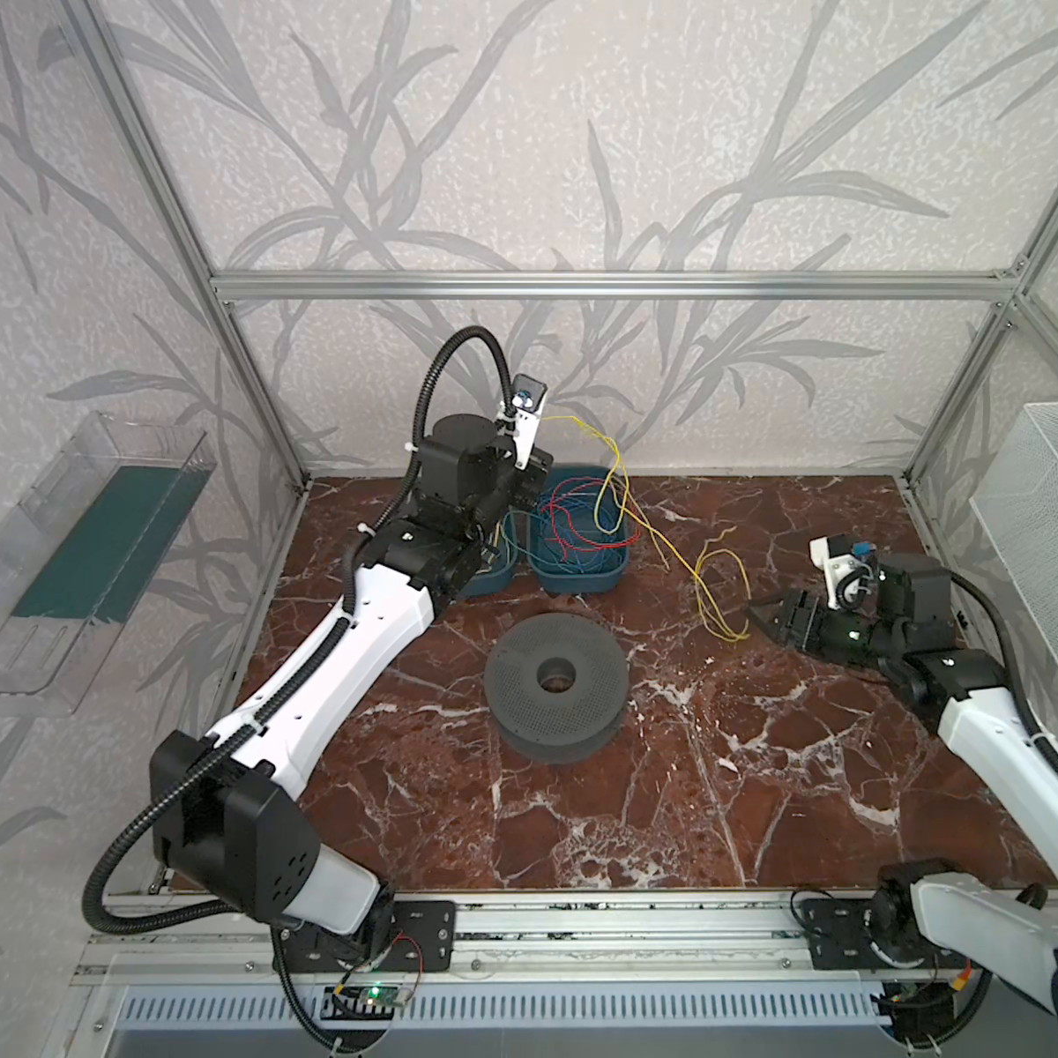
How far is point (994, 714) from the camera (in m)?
0.537
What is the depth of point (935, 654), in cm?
59.9
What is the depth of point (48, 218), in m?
0.700
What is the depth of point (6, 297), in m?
0.648
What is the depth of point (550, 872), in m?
0.801
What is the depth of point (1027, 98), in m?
0.802
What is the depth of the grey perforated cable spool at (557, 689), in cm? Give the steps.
Edges: (487, 689), (627, 689)
True size ≈ 19.1 cm
Size in pixels = 627 - 487 = 140 px
Focal length ≈ 650 px
Distance = focal length × true size / size in pixels = 650 × 19.1 / 140 = 88.7 cm
